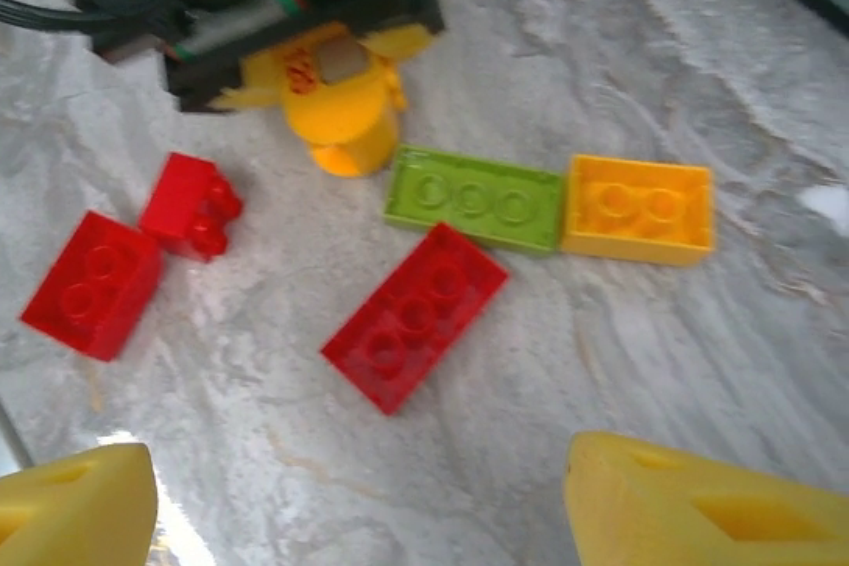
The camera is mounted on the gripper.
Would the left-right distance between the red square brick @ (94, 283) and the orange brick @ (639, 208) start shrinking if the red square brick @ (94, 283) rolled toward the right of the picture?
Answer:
yes
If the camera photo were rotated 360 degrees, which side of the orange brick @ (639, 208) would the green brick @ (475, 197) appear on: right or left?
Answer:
left
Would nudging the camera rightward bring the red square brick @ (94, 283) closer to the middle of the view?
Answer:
no
